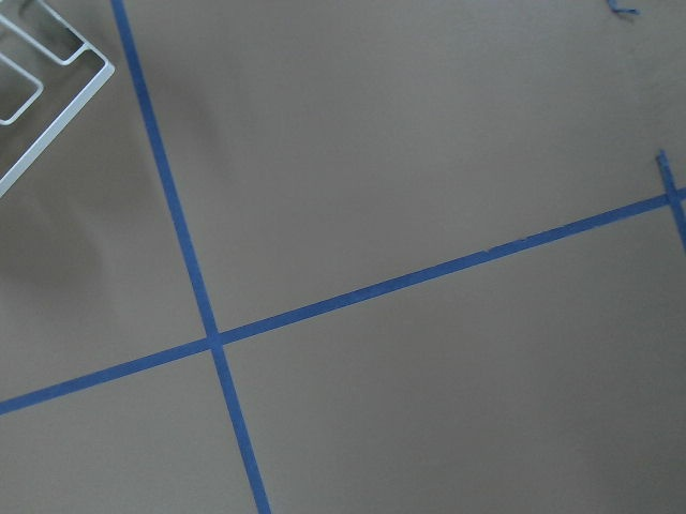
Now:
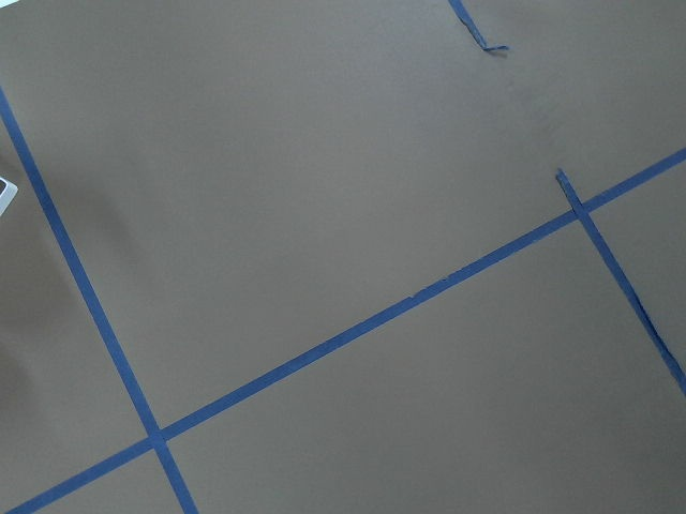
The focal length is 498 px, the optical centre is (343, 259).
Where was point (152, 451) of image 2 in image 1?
[208, 351]
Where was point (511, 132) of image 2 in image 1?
[621, 102]
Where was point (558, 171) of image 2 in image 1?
[660, 153]
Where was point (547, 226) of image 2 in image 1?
[636, 206]
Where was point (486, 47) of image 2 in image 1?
[615, 8]
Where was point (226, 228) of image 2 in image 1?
[314, 148]
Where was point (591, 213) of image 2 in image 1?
[682, 202]
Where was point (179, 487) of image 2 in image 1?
[229, 389]
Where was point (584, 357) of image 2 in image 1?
[644, 342]
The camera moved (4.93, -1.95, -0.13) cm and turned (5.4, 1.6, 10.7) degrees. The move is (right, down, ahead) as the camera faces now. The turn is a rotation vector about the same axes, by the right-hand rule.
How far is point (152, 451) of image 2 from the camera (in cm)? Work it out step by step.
In image 1: (208, 351)
Lens distortion: small
With the camera's turn undone = (208, 351) rotated by (-5.4, -1.6, -10.7) degrees = (214, 427)
Disparity in x = 214 - 152 = 62 px
Pixels from centre = 214 - 343 = -129 px
Depth = (focal length * move right - pixels from centre * move ahead) / disparity = (498 * 4.93 - (-129) * (-0.13)) / 62 = (2455.14 - 16.77) / 62 = 2438.37 / 62 = 39.3 cm
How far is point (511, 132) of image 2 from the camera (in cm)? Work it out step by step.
In image 1: (621, 102)
Lens distortion: small
With the camera's turn undone = (621, 102) rotated by (-5.4, -1.6, -10.7) degrees = (567, 109)
Disparity in x = 567 - 511 = 56 px
Pixels from centre = 567 - 343 = 224 px
Depth = (focal length * move right - pixels from centre * move ahead) / disparity = (498 * 4.93 - 224 * (-0.13)) / 56 = (2455.14 - (-29.12)) / 56 = 2484.26 / 56 = 44.4 cm
